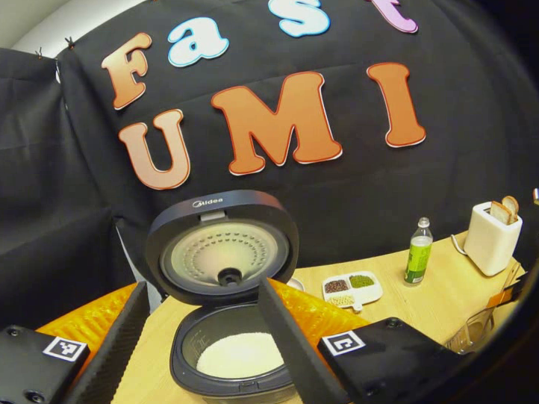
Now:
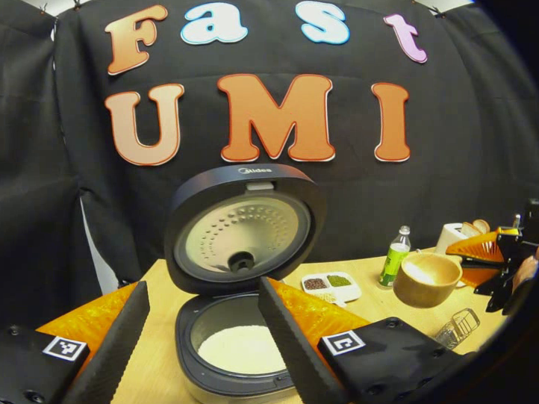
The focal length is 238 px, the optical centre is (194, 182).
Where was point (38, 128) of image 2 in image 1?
[64, 167]
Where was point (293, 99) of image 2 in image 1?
[286, 102]
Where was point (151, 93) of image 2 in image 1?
[155, 122]
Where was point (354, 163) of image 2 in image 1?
[365, 155]
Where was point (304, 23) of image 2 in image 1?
[280, 19]
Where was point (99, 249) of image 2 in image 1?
[141, 268]
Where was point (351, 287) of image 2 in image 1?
[374, 286]
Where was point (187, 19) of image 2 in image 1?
[171, 41]
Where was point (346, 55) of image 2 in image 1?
[332, 43]
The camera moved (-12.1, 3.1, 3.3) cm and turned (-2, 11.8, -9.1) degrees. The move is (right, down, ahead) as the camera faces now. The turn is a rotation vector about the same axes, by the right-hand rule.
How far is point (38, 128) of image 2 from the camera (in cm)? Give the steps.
Same point in image 1: (64, 167)
Lens distortion: too large to triangulate
Depth by eye ≈ 76.1 cm
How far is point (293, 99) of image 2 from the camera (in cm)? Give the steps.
Same point in image 1: (286, 102)
Lens distortion: too large to triangulate
Depth by eye ≈ 65.4 cm
